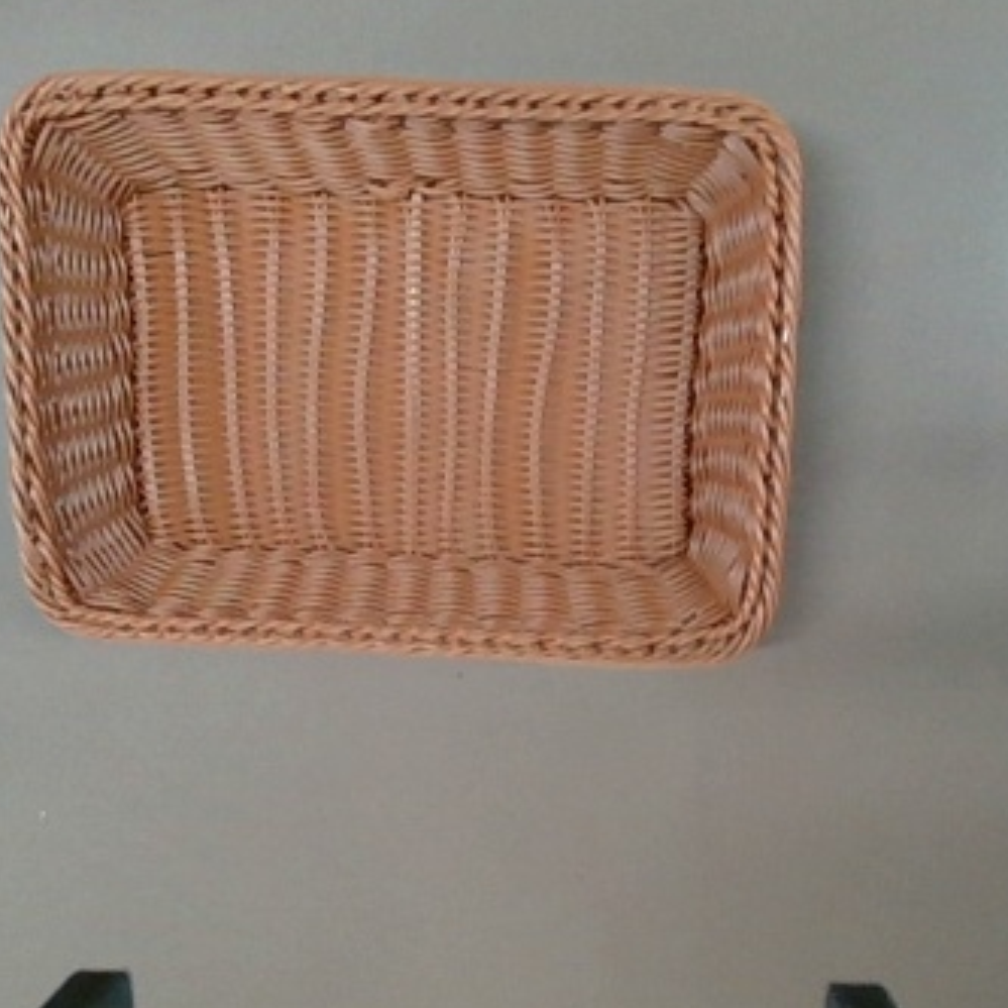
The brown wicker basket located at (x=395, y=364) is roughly 248 millimetres across.
